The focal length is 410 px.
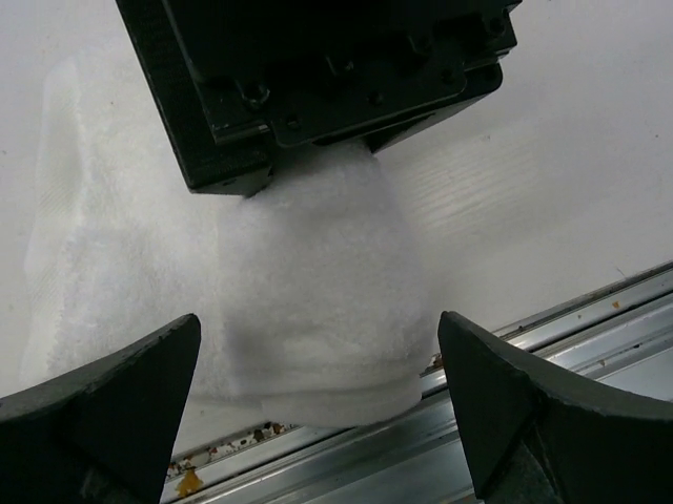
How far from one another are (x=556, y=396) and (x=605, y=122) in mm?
207

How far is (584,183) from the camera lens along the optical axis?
0.718 feet

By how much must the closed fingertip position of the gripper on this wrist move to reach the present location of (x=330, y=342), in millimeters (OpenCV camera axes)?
(3, 12, 21)

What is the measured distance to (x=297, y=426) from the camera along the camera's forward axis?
20.5 cm

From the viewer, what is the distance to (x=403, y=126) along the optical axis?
133 mm

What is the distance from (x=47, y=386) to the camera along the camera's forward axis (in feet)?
0.287

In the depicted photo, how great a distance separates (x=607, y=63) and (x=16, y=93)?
35.9cm

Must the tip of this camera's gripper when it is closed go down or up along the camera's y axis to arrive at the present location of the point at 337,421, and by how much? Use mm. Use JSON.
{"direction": "down", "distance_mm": 53}

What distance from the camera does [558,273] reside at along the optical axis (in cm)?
21.1

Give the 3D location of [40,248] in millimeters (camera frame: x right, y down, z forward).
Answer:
(-175, -4, 234)

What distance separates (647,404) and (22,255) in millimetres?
291

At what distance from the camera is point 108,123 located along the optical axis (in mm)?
248

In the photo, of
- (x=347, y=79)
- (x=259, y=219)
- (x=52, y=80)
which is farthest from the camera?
(x=52, y=80)

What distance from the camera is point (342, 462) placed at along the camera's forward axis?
0.199 metres

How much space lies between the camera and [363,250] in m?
0.163

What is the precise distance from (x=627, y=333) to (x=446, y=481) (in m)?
0.115

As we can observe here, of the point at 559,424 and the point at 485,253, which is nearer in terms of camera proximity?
the point at 559,424

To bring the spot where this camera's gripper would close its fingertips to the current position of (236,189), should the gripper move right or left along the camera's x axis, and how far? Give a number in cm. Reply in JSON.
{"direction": "left", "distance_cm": 2.7}

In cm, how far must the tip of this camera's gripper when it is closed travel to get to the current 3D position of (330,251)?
2.9

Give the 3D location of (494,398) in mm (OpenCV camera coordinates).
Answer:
(38, 36, 103)

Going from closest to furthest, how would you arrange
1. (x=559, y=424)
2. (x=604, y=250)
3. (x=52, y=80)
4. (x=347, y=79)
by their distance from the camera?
(x=559, y=424) → (x=347, y=79) → (x=604, y=250) → (x=52, y=80)

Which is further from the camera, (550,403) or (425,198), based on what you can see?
(425,198)

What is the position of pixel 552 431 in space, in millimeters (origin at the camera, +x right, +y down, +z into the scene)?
(39, 33, 76)

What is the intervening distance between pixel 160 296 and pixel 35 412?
0.489 feet

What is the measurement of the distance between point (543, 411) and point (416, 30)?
91 mm

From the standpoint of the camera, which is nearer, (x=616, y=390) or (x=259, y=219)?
(x=616, y=390)

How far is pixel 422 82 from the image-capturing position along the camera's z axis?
0.107 m
